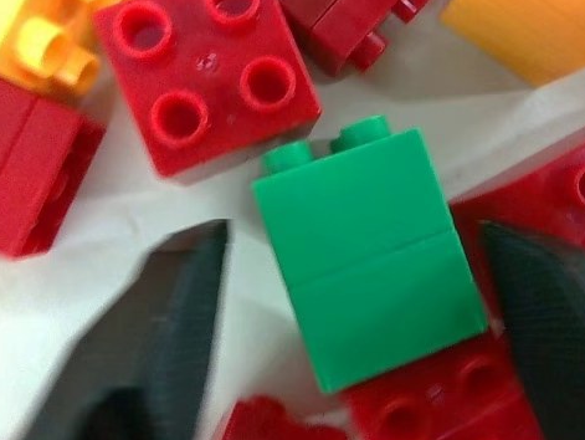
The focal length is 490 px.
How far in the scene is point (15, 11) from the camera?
0.088 m

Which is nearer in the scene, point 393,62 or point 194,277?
point 194,277

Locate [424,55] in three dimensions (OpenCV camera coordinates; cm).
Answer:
(3.1, -3.9, 11.2)

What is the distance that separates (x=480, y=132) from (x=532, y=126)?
0.044 ft

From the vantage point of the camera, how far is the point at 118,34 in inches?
3.36

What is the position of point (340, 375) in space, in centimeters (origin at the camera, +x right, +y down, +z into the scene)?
(0.9, 2.7, 8.7)

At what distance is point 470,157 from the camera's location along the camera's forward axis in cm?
11.3

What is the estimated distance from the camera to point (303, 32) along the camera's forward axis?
0.102 meters

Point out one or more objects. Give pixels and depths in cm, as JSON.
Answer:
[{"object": "green block", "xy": [367, 252], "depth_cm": 8.7}]

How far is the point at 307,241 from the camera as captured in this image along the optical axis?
88 millimetres

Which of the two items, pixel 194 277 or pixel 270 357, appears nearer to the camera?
pixel 194 277

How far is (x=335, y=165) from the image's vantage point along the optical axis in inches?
3.44

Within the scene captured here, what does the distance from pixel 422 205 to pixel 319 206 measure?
1.9 cm

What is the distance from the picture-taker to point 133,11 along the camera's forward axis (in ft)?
0.280

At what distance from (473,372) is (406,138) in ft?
0.147

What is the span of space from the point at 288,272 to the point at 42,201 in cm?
5.4

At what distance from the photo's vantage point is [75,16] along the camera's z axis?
101mm
